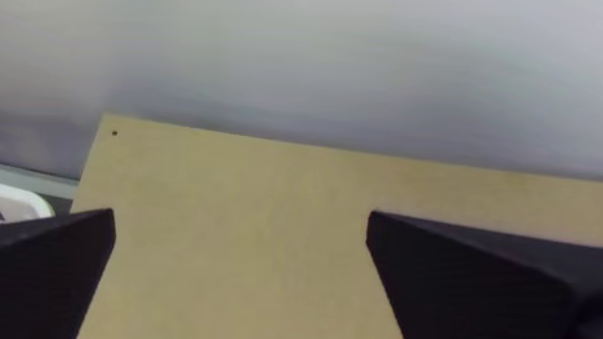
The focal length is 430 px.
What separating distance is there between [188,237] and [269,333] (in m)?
0.141

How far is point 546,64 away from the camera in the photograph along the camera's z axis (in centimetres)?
53.2

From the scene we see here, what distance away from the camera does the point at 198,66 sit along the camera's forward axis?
546 millimetres

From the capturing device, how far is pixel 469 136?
674mm

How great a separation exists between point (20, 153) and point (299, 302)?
0.663m

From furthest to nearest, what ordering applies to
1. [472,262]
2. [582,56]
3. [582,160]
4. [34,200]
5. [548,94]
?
[582,160], [548,94], [582,56], [34,200], [472,262]

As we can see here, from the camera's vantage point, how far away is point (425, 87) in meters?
0.580

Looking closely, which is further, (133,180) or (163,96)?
(163,96)

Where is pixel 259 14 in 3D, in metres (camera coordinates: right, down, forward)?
(-0.046, -0.180, 0.476)

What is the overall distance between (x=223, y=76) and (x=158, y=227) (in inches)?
8.77

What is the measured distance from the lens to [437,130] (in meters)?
0.660

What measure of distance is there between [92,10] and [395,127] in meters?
0.465

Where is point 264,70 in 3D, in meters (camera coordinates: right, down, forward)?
(-0.047, -0.130, 0.553)

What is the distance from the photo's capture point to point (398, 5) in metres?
0.464

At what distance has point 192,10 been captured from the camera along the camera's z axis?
466 mm

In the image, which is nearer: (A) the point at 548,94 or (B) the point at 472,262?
(B) the point at 472,262

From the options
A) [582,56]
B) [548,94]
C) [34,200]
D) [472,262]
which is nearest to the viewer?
[472,262]

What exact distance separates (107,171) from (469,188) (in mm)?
480

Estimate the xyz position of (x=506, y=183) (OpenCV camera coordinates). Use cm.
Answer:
(30.6, 2.9, 59.0)

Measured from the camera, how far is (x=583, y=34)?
0.478 m

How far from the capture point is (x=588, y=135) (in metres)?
0.669

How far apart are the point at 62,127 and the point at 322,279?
51.3 cm

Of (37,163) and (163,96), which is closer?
(163,96)
